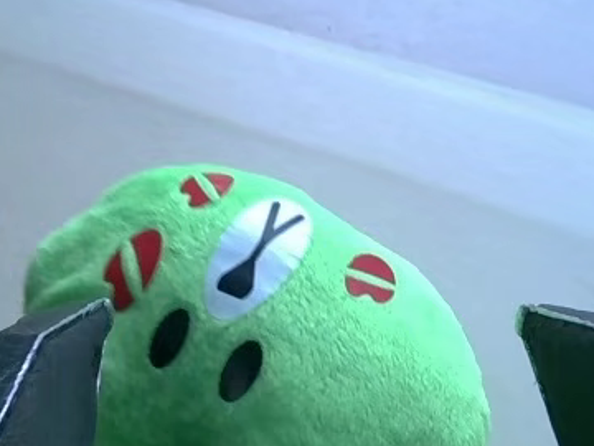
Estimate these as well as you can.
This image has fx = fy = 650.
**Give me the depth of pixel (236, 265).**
The depth is 13 centimetres.

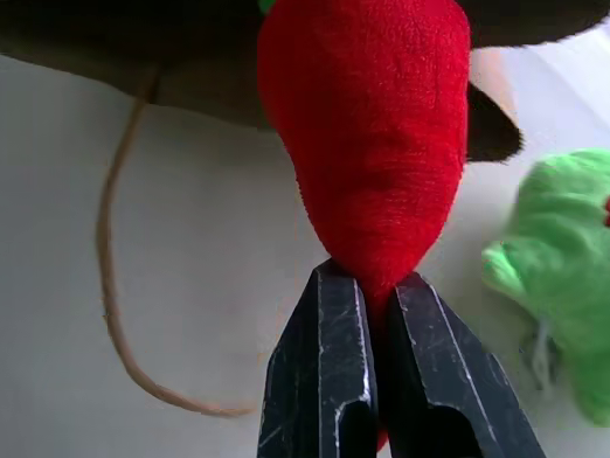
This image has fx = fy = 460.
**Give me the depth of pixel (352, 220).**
The depth is 8 centimetres.

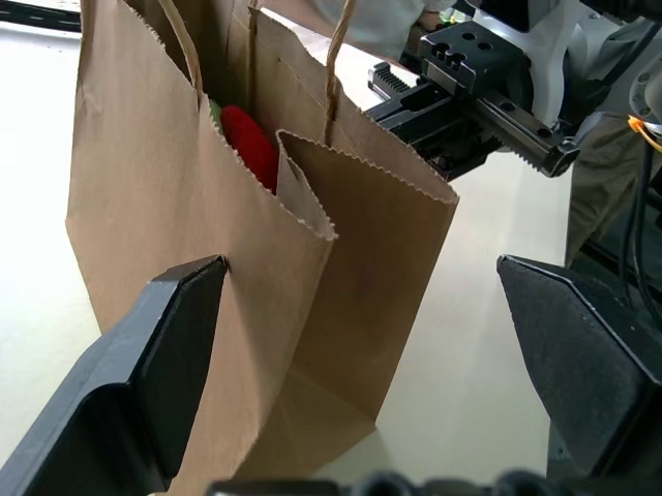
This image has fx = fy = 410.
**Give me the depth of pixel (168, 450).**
The depth is 7 centimetres.

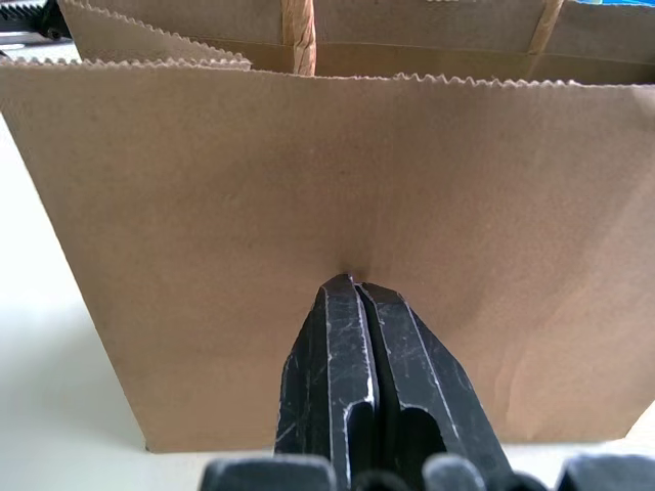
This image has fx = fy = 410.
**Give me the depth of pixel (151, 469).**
The depth is 15 centimetres.

